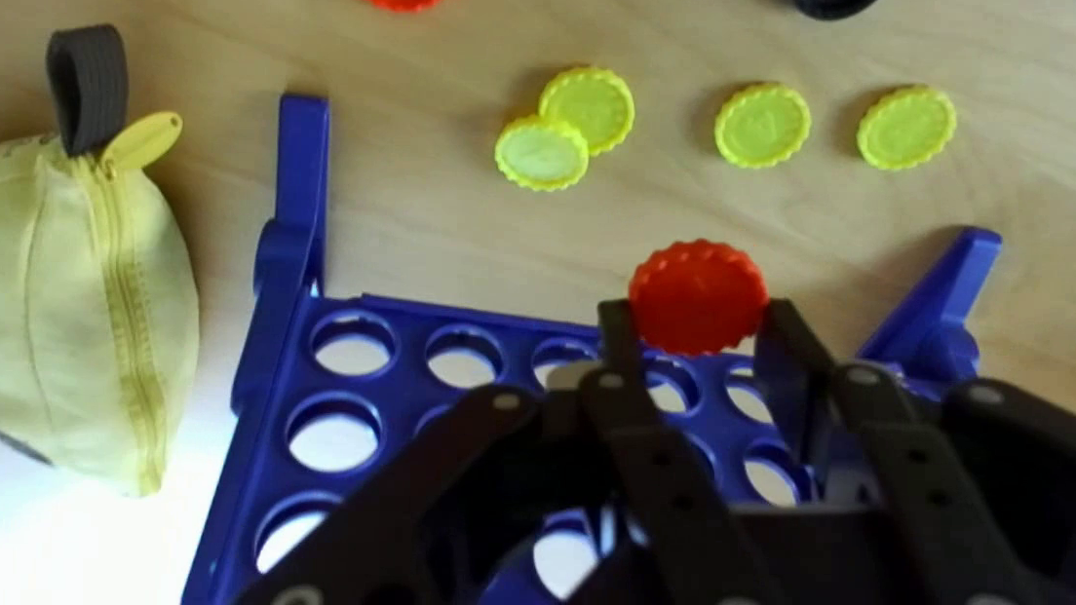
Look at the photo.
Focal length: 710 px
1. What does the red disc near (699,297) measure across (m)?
0.031 m
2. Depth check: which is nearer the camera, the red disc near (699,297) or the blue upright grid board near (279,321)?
the red disc
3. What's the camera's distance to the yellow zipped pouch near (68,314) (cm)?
24.8 cm
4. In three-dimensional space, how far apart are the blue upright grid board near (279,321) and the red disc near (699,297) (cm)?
13.7 cm
